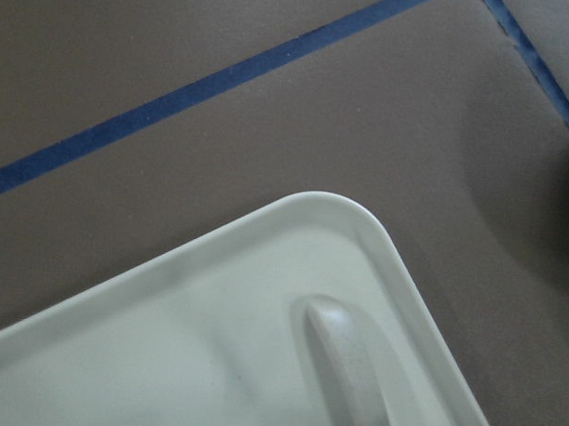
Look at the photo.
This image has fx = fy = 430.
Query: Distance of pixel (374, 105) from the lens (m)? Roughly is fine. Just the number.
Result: 0.20
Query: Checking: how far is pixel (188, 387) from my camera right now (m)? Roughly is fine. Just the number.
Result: 0.17
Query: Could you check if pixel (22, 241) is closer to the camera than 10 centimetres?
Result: No.
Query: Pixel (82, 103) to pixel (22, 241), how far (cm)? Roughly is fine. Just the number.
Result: 6
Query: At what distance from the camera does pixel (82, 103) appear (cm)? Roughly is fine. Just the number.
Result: 19
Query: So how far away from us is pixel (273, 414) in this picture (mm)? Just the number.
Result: 169
